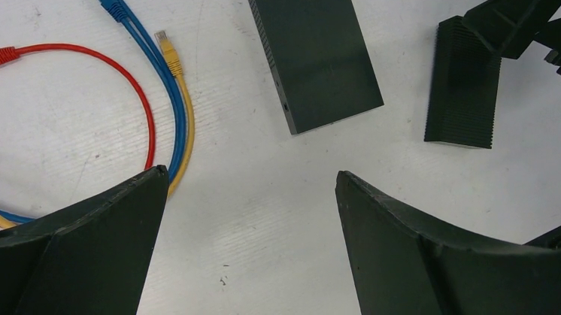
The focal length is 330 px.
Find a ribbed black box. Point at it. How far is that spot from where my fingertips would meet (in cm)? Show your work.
Where the fingertips would meet: at (250, 175), depth ≈ 14.9 cm
Ribbed black box: at (461, 111), depth ≈ 35.4 cm
Forward = object depth - fingertip depth = 35.4 - 14.9 = 20.5 cm
Right of the fingertips ≈ 22.4 cm
Down from the fingertips ≈ -4.7 cm
Straight-line distance = √(forward² + right² + down²) = √(20.5² + 22.4² + (-4.7)²) = 30.7 cm
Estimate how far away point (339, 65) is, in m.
0.33
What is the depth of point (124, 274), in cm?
10.6
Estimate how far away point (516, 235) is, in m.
0.39
